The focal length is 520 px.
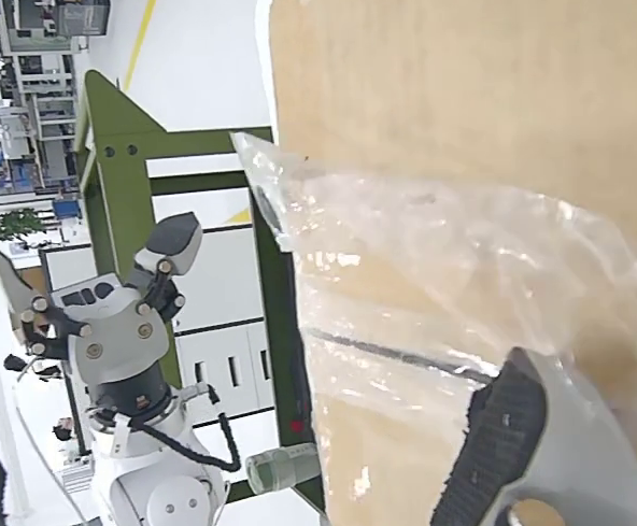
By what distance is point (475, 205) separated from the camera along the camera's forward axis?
0.121 metres

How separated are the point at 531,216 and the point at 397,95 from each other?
4.9 centimetres

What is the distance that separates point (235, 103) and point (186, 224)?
6.695 feet

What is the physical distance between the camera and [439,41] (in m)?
0.124

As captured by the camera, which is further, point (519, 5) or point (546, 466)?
point (519, 5)

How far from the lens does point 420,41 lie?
0.425 ft

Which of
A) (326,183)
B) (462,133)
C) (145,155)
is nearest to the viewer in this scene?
(462,133)

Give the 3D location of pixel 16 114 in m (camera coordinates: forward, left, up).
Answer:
(5.167, 3.105, 1.541)

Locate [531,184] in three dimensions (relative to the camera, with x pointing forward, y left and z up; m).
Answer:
(0.108, -0.040, 0.015)

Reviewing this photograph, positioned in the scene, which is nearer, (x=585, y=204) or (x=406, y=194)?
(x=585, y=204)

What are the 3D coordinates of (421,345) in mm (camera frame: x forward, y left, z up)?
(149, -28, -24)

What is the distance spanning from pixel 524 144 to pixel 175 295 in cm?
29.9

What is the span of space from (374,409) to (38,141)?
6.010 meters

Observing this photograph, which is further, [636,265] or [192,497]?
[192,497]

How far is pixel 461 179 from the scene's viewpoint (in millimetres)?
124

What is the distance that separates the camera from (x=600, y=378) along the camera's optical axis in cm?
9.8

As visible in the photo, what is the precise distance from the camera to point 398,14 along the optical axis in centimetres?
13.5

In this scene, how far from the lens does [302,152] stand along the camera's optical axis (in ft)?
0.605

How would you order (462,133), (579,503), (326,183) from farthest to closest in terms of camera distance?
(326,183) > (462,133) > (579,503)

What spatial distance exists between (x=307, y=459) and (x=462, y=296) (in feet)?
2.831

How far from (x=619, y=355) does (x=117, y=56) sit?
4.500 metres

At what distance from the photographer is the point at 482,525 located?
77 mm

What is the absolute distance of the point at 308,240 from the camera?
0.189m
